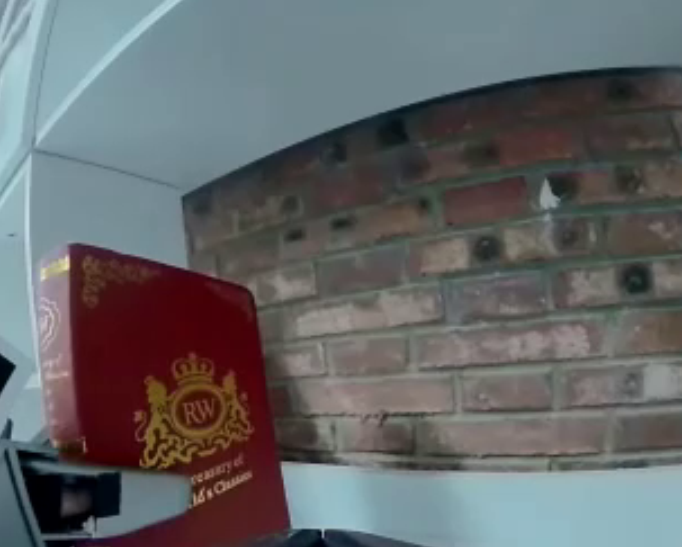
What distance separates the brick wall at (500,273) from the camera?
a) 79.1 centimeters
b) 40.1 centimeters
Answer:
b)
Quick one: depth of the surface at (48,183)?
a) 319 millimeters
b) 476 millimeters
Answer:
a)
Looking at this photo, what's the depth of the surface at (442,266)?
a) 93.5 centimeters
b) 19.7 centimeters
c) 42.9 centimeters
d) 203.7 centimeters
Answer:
c)
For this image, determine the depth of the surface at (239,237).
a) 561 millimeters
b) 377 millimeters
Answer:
a)
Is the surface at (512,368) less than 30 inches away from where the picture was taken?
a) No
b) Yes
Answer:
b)
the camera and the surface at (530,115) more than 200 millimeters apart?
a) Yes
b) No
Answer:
a)
